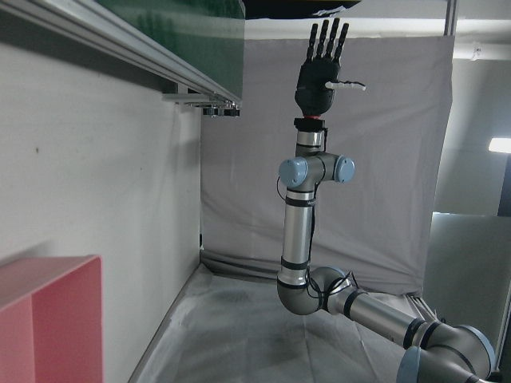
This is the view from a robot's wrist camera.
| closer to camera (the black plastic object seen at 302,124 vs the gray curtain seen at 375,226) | The black plastic object |
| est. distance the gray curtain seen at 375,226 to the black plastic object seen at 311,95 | 68 centimetres |
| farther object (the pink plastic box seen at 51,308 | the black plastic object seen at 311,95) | The black plastic object |
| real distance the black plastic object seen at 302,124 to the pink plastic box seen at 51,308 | 79 centimetres |
